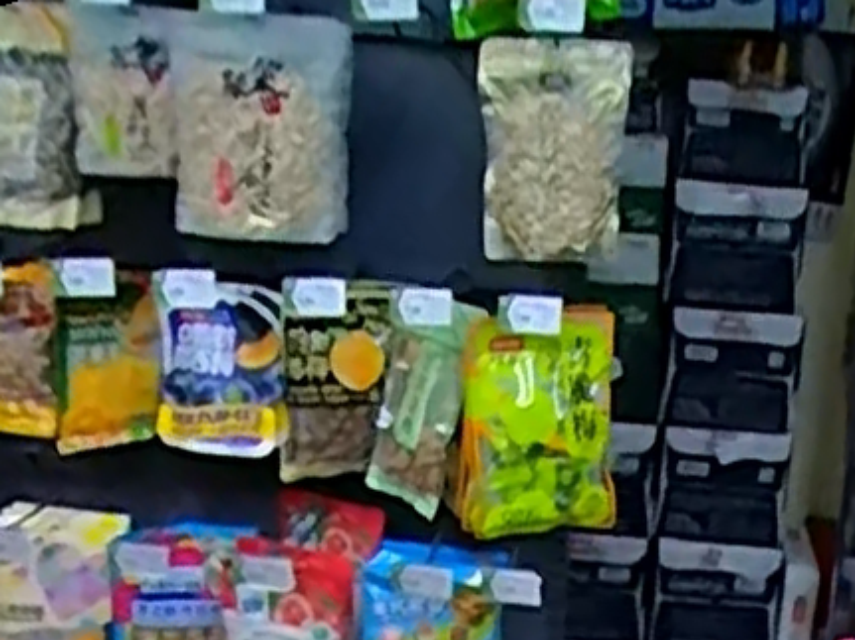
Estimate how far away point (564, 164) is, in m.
1.351
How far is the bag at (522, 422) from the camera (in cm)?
144.5
